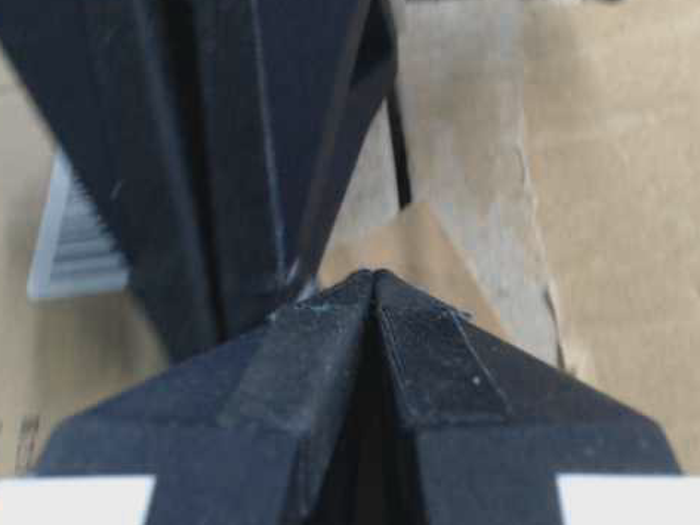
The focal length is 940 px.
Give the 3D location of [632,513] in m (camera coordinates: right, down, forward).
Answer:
(0.020, 0.018, 0.065)

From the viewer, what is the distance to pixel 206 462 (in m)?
0.070

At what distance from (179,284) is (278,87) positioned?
0.088 ft

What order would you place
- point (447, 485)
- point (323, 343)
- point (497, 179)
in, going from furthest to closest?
point (497, 179) > point (323, 343) > point (447, 485)

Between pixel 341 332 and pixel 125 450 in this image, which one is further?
pixel 341 332

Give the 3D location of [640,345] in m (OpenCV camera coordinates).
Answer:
(0.040, 0.011, 0.130)

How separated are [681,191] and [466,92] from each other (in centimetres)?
3.9

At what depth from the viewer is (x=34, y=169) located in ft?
0.569

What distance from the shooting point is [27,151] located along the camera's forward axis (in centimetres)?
17.6

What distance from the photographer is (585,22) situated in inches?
6.18

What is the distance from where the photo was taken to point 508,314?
13.7cm

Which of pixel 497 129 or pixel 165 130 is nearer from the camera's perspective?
pixel 165 130

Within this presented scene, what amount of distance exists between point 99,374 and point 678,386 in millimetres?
87

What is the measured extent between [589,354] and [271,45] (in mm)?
62

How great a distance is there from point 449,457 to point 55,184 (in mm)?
120

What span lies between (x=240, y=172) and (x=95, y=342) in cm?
5.6

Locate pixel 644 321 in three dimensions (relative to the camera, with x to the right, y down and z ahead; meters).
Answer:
(0.041, 0.008, 0.131)

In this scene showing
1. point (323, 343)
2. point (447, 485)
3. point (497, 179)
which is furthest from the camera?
point (497, 179)

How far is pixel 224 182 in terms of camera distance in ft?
0.363

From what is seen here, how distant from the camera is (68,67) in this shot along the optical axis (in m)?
0.110

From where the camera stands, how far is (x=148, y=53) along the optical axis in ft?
0.357

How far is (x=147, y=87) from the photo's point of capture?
0.360ft
